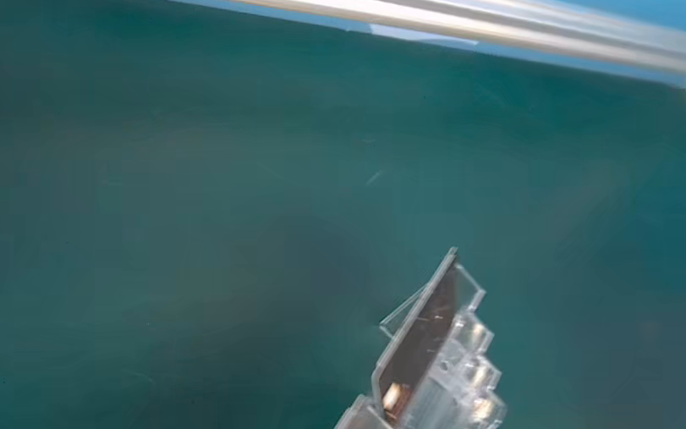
Question: In this picture, how far from the camera is pixel (334, 194)? Roughly is fine.
Answer: Roughly 42 centimetres.

Question: Between pixel (256, 191) and pixel (507, 8), how much farther out is the latter? Roughly is fine.
Answer: The gap is 8 centimetres.

Question: Which of pixel (299, 247) and pixel (6, 223) is the camera farther from?
Answer: pixel (299, 247)

